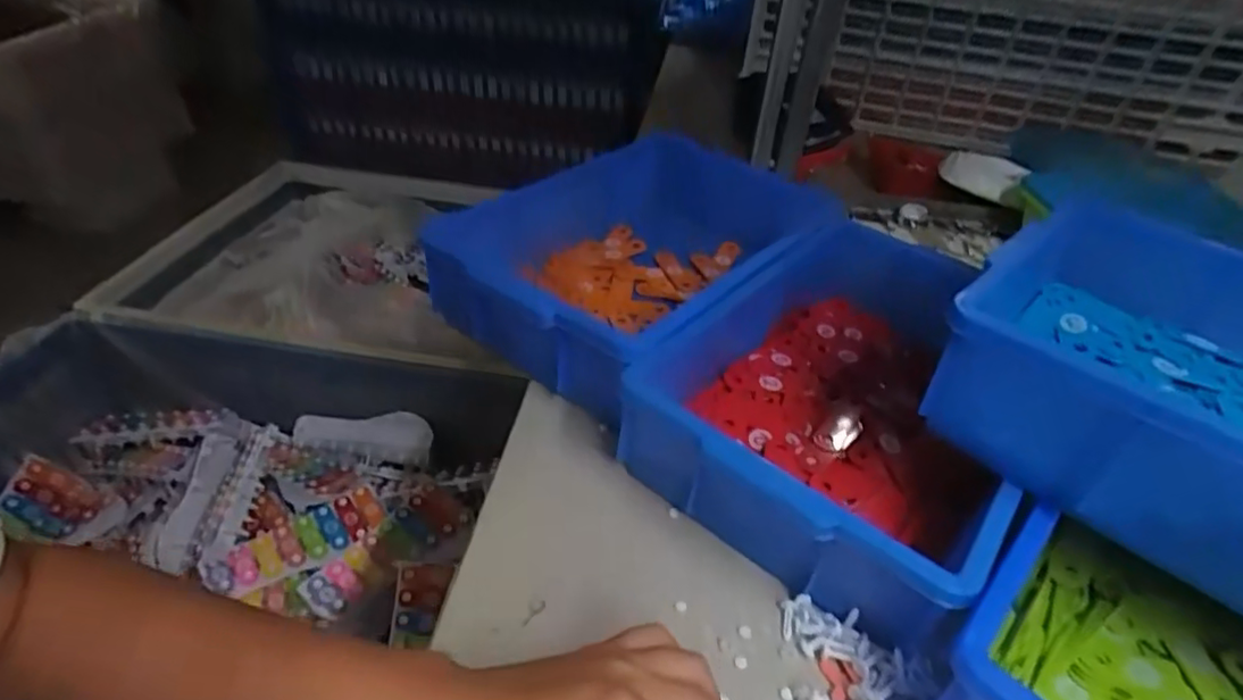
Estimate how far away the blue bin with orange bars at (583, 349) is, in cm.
64.6
